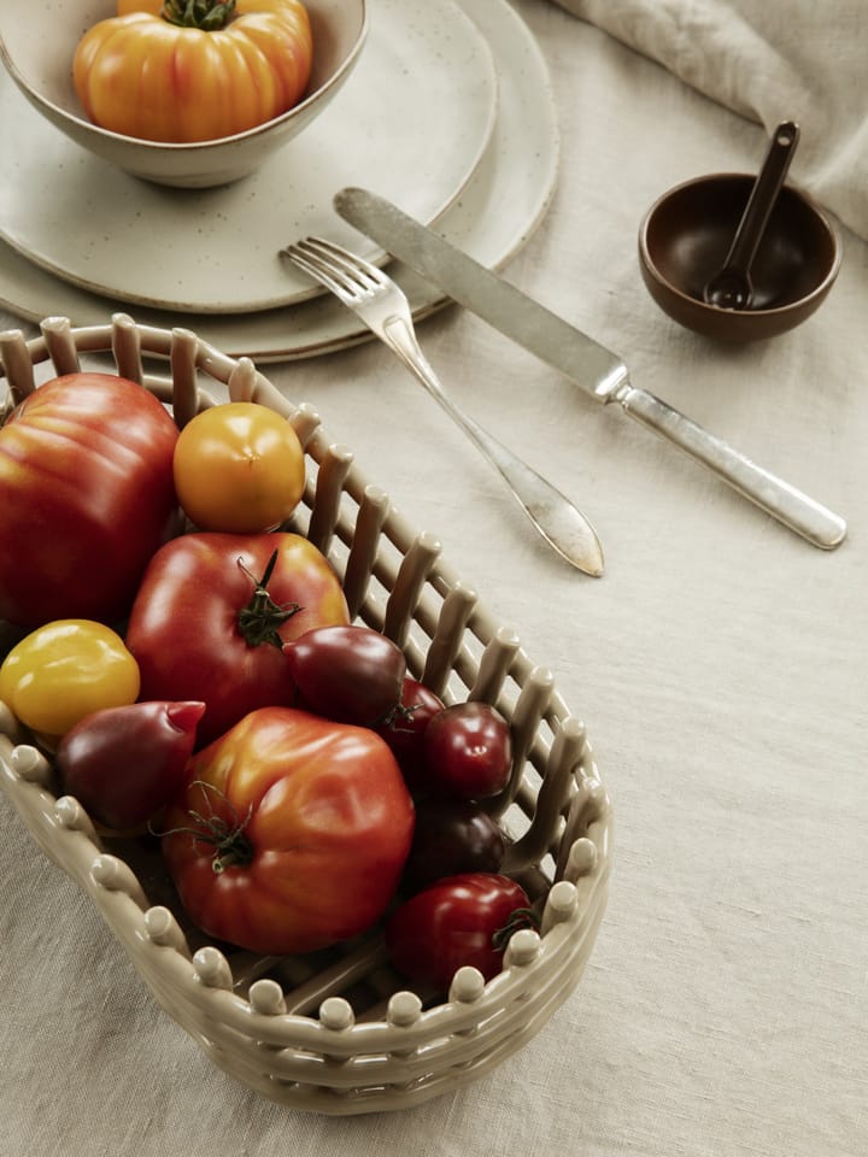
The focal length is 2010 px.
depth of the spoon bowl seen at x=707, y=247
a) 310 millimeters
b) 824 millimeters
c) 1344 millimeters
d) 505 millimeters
b
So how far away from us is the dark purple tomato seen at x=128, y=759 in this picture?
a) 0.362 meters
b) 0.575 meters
b
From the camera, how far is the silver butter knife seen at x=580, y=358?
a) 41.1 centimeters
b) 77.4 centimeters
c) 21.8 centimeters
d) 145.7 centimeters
b
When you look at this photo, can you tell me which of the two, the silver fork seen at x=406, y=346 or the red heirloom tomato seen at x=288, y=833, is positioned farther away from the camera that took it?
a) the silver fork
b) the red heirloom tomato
a
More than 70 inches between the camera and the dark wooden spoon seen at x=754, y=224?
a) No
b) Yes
a
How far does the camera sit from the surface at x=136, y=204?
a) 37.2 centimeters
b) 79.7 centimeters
b
